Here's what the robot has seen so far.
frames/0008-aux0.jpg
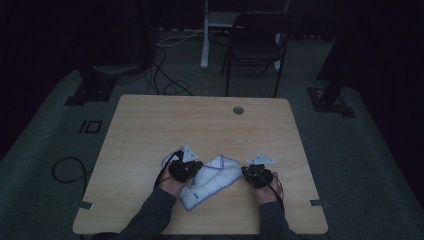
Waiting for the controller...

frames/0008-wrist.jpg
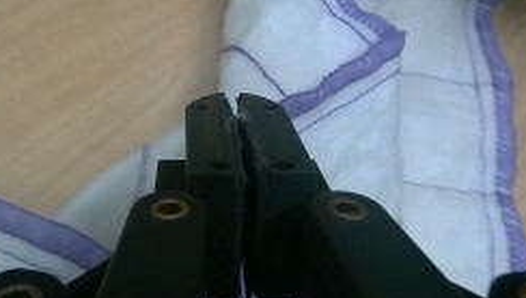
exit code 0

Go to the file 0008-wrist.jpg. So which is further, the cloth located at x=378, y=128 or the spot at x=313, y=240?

the cloth located at x=378, y=128

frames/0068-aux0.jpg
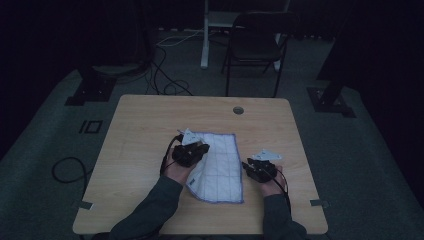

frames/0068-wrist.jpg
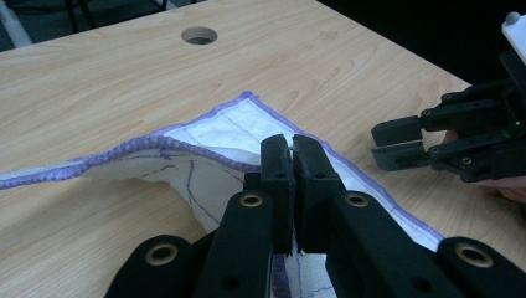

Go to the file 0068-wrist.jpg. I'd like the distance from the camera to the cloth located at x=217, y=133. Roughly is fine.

~263 mm

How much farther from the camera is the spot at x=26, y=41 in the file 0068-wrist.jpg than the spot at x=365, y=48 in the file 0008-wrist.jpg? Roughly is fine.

1074 mm

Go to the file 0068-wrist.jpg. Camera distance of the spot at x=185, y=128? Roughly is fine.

~265 mm

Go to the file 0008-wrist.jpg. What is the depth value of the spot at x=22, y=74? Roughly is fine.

~164 mm

